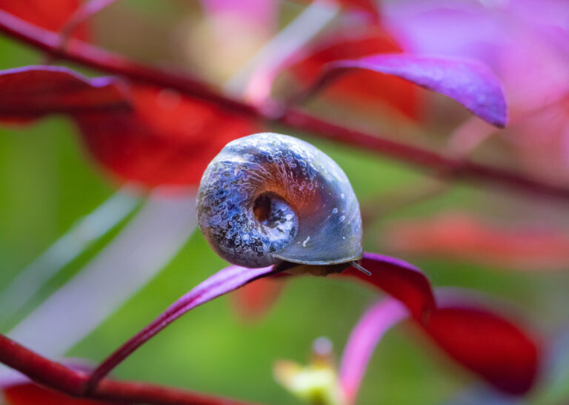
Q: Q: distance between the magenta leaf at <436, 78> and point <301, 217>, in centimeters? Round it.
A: about 2 cm
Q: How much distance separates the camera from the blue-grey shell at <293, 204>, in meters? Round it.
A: about 0.08 m
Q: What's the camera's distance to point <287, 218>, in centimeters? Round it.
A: about 8 cm
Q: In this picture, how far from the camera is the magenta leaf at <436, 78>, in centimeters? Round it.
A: about 8 cm
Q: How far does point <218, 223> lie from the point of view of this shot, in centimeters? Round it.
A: about 7 cm
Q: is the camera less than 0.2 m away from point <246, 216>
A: yes
